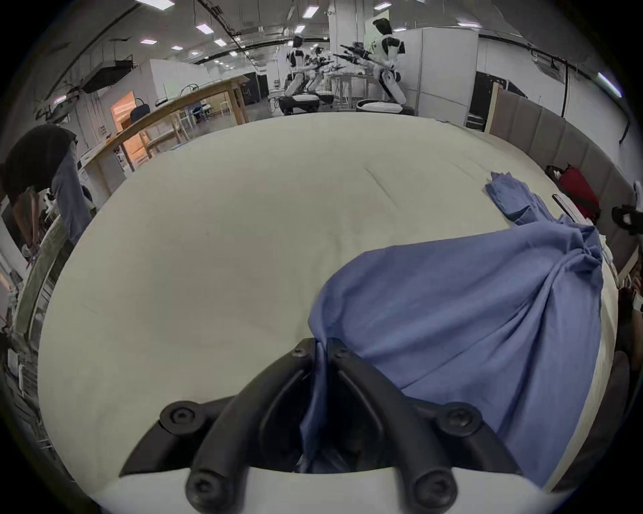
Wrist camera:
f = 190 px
Does the gap between the lens and the surface at column 345, row 171 exceed 11 centimeters?
Yep.
Report the depth value at the surface at column 323, row 152.
32.0 centimeters.
Which one is closer to the lens, the surface at column 224, row 188 or the surface at column 204, row 245, in this image?
The surface at column 204, row 245.
Along the viewing direction, how far away is the surface at column 200, row 286?
14.8 centimeters.
how far away is the surface at column 241, row 278 from the camera in this shot
15.2 centimeters.
How much distance separates the camera from the surface at column 225, row 236?
18.7 centimeters.
How far do you reckon the surface at column 224, row 188 is from the surface at column 241, row 278?
18.5 centimeters.
